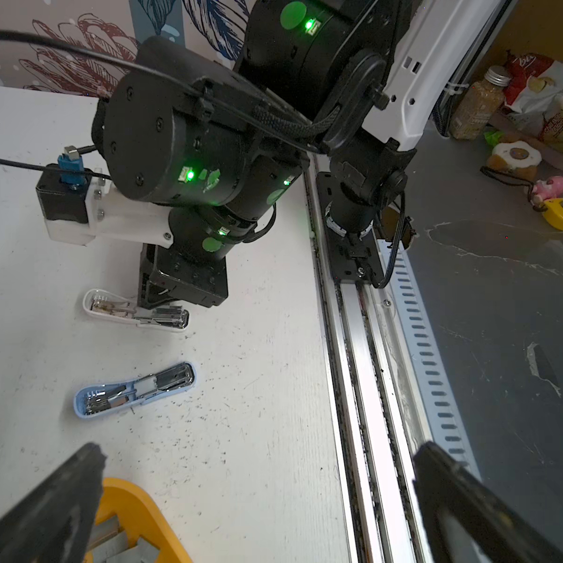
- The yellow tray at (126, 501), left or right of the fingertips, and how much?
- left 0.098 metres
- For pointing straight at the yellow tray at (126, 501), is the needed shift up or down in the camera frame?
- down
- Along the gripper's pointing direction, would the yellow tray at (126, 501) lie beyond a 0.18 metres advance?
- no
